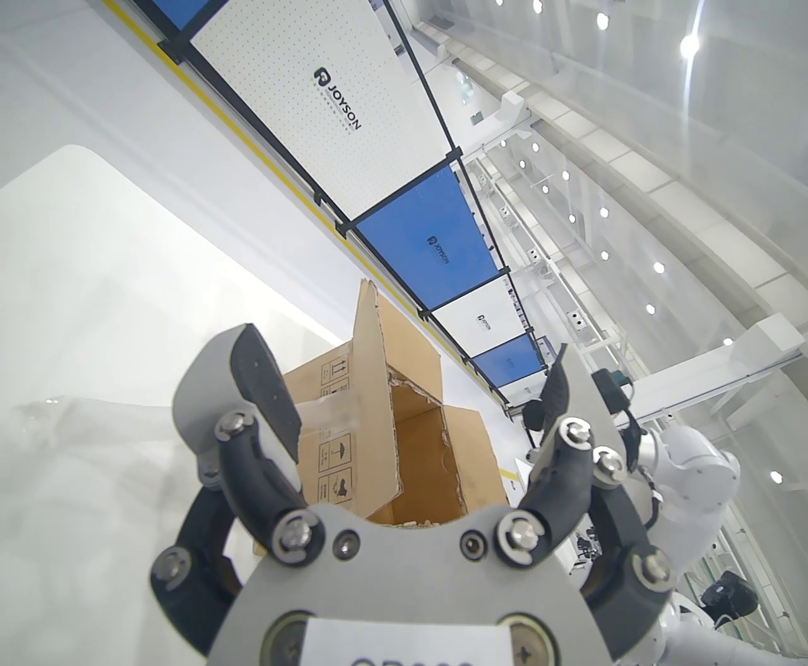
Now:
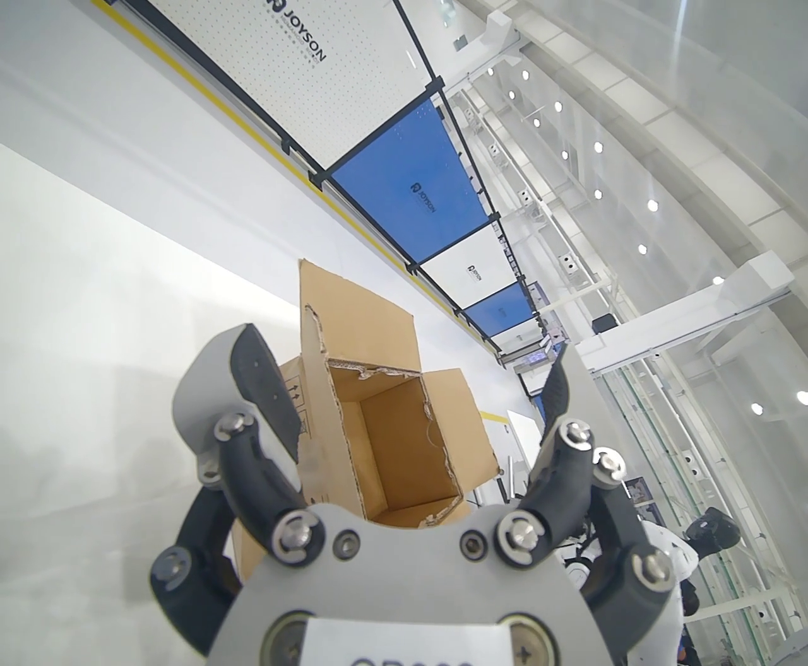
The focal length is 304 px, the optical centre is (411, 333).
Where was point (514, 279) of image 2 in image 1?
[522, 330]
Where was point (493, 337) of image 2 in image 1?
[501, 387]
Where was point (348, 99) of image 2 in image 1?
[376, 162]
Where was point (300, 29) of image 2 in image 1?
[341, 101]
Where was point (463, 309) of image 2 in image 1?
[472, 357]
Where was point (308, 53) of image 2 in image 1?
[345, 122]
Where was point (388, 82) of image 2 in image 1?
[413, 149]
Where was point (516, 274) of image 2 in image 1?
[525, 326]
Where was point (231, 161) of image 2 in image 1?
[269, 207]
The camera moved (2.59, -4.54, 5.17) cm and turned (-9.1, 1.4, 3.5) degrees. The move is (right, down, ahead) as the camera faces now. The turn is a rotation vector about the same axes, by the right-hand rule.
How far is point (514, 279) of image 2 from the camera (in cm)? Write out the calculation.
Same point in image 1: (522, 330)
Lens distortion: small
Without the rotation = (522, 330) rotated by (9.1, -1.4, -3.5) degrees = (513, 275)
Shift in y = 275 - 279 = -4 px, too small to triangulate
Estimated depth ~ 411.0 cm
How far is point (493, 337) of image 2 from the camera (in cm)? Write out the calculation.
Same point in image 1: (501, 387)
Lens distortion: small
Without the rotation = (501, 387) rotated by (9.1, -1.4, -3.5) degrees = (493, 333)
Shift in y = 333 - 337 = -4 px, too small to triangulate
Estimated depth ~ 545.4 cm
